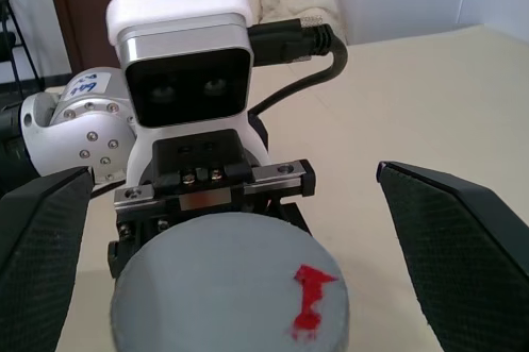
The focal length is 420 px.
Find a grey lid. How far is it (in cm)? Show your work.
Location: (208, 297)
Endpoints: (112, 305), (347, 305)
Size in pixels = 347 - 112 = 235 px
Real size ≈ 4.5 cm
Distance = focal length · real size / size in pixels = 420 · 4.5 / 235 = 8.0 cm
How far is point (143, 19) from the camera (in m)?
0.127
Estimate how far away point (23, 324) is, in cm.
6.5
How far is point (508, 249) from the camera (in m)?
0.062
